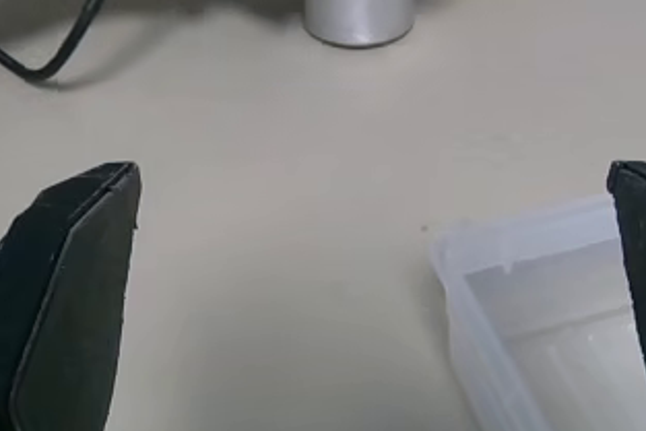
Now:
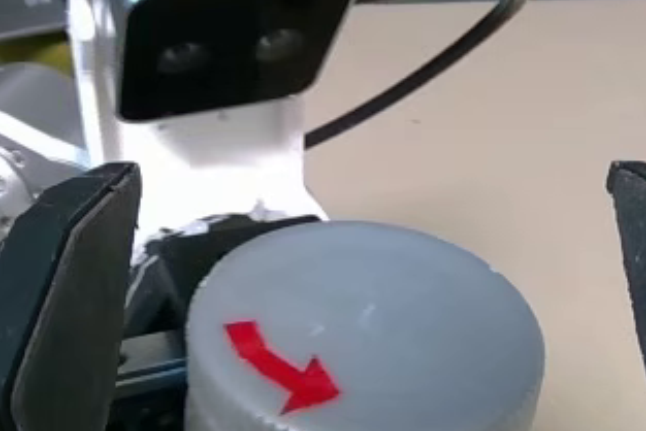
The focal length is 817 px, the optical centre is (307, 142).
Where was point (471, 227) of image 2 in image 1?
out of view
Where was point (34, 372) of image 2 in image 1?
on the gripper
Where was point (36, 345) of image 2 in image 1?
on the gripper
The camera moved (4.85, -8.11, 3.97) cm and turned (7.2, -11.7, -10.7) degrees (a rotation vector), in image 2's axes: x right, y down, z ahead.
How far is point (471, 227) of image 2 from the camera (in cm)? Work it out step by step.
In image 1: out of view, so can't triangulate
Estimated depth: about 42.6 cm
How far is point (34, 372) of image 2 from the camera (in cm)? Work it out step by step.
In image 1: it moves with the camera, so can't triangulate
Estimated depth: about 8.2 cm
